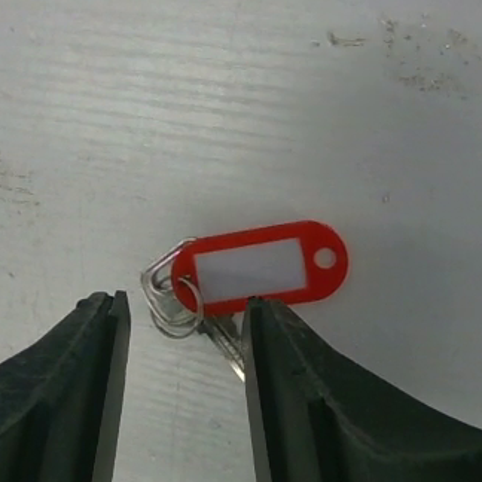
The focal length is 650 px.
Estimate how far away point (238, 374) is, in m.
0.185
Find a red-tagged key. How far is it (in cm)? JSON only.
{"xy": [281, 262], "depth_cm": 17.8}
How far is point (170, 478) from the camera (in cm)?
19.4
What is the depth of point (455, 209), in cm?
16.8
